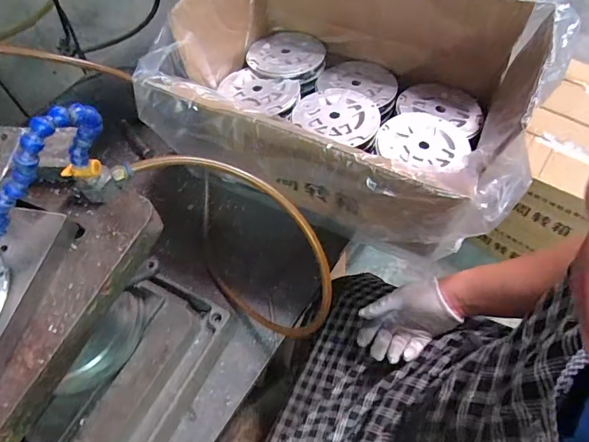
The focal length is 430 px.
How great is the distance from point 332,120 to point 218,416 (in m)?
0.472

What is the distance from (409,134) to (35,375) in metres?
0.544

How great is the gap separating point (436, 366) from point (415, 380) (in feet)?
0.105

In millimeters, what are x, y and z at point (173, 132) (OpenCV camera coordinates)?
(-161, -118, 565)

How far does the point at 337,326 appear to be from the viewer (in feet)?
2.328

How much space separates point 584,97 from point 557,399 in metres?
1.242

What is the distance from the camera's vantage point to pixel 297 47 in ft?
2.492

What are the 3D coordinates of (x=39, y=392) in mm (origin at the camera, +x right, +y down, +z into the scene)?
(-223, 149, 381)

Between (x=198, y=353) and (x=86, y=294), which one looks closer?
(x=86, y=294)

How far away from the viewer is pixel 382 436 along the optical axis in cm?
52.4

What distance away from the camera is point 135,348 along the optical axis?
0.604 meters

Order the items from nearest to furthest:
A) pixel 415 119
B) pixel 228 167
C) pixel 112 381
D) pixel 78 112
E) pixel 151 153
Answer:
pixel 78 112 → pixel 228 167 → pixel 112 381 → pixel 415 119 → pixel 151 153

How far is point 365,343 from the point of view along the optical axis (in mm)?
620

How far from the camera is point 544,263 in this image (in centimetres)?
49.9

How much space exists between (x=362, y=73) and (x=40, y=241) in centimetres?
56.5

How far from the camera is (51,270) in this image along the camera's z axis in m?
0.408

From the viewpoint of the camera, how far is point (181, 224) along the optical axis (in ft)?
2.902

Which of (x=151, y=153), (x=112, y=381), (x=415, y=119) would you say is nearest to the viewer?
(x=112, y=381)

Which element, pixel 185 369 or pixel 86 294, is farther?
pixel 185 369

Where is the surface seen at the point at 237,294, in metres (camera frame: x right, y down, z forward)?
(-0.095, 0.121, 0.717)

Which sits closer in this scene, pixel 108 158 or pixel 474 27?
pixel 474 27

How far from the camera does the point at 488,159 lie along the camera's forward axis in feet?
1.640

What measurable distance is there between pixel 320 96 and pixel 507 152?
32.0 cm
